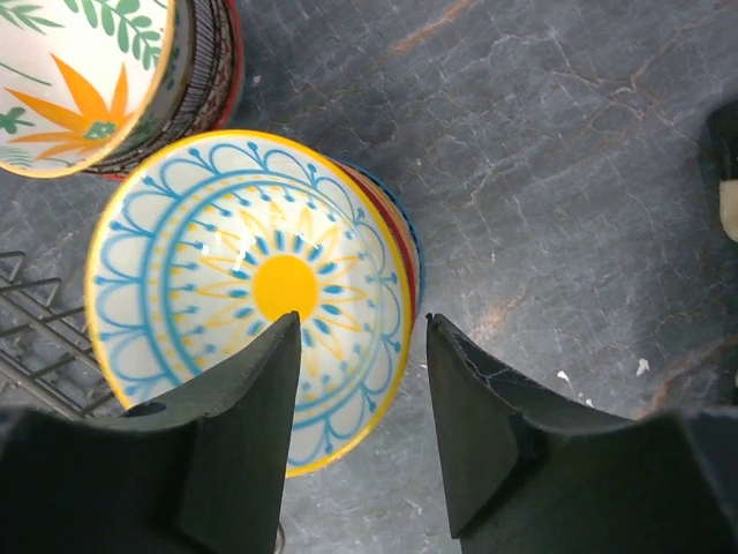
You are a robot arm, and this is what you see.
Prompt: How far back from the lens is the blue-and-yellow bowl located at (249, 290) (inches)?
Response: The blue-and-yellow bowl located at (249, 290) is at a depth of 7.8 in.

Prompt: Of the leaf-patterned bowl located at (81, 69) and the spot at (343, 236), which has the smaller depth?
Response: The leaf-patterned bowl located at (81, 69) and the spot at (343, 236) differ in depth, and the closer of them is the spot at (343, 236).

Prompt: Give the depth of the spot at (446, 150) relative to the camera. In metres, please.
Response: The distance between the lens and the spot at (446, 150) is 0.261 m.

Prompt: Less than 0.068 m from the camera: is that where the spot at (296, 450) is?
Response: No

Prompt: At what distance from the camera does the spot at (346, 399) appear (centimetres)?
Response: Looking through the camera, the spot at (346, 399) is about 16.9 cm away.

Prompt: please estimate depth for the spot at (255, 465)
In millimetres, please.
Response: From the lens, the spot at (255, 465) is about 87 mm away.

